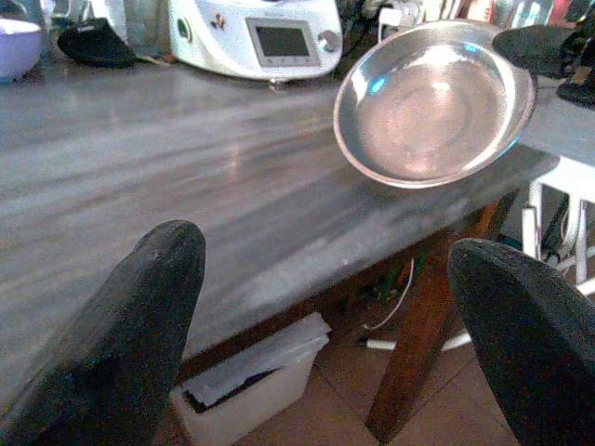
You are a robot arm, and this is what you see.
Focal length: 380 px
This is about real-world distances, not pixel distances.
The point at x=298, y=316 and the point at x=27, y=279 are 0.159 m apart.
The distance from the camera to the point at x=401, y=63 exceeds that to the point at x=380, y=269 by 0.068 m.
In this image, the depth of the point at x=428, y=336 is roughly 0.637 m.
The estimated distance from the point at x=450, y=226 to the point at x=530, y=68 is 0.139 m.
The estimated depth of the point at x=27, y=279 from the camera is 0.210 m.
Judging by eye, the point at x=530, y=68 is 0.288 m from the camera.
